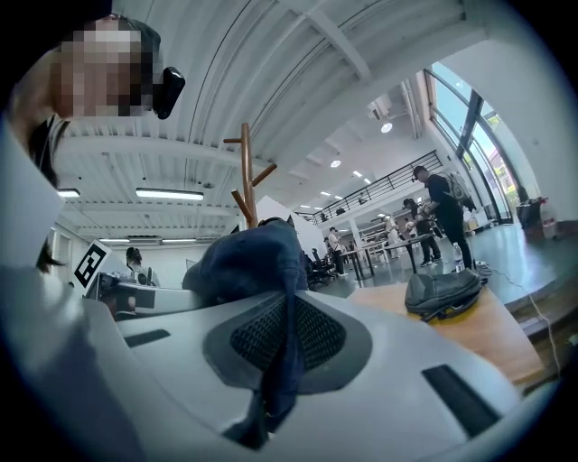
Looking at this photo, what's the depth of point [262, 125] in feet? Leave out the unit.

5.2

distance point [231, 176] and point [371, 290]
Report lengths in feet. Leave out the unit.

9.3

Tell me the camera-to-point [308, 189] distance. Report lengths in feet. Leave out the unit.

24.2

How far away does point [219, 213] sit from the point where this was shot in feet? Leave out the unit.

11.6

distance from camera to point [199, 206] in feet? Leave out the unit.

10.5

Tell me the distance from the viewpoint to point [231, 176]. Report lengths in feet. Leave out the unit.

8.1

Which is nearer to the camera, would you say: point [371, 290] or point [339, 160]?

point [371, 290]

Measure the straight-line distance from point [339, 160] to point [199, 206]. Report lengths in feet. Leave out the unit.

21.1

